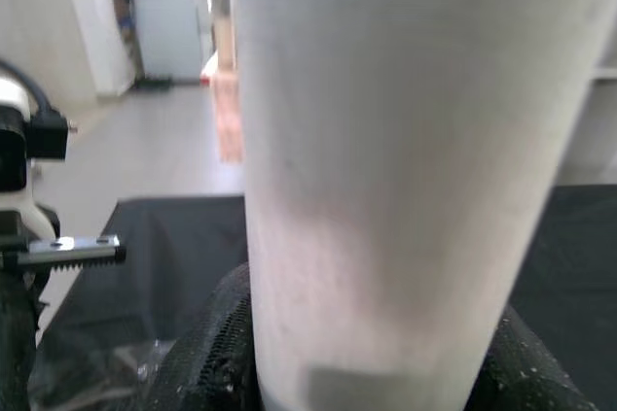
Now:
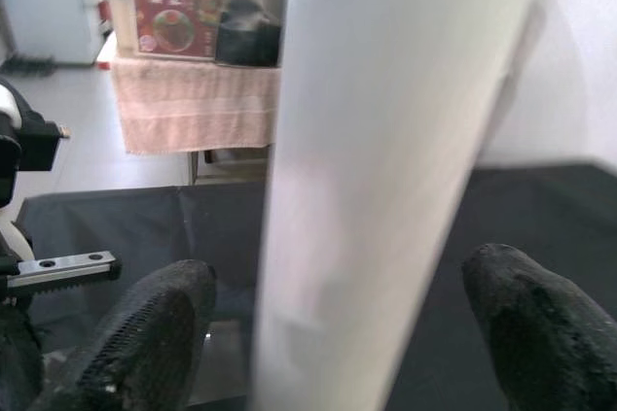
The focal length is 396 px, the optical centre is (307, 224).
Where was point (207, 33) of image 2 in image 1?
hidden
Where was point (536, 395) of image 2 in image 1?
on the gripper
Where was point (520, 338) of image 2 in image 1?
on the gripper
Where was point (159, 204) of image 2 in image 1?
[231, 211]
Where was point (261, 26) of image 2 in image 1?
hidden
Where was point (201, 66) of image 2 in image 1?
hidden
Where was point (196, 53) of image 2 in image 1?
hidden
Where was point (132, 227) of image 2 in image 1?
[204, 232]
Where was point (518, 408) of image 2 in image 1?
on the gripper
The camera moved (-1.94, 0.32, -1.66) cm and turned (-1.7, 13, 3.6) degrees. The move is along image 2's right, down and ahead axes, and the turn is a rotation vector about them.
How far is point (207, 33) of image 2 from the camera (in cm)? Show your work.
Match in image 1: hidden, so can't triangulate
Estimated depth ≈ 86.1 cm
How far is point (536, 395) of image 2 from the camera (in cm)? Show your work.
Match in image 1: it moves with the camera, so can't triangulate
Estimated depth ≈ 6.8 cm
